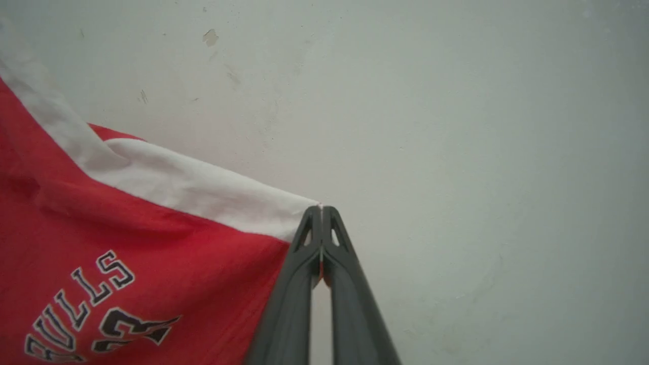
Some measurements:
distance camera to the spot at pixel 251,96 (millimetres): 239
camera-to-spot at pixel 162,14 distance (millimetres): 250
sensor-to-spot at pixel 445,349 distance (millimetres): 227
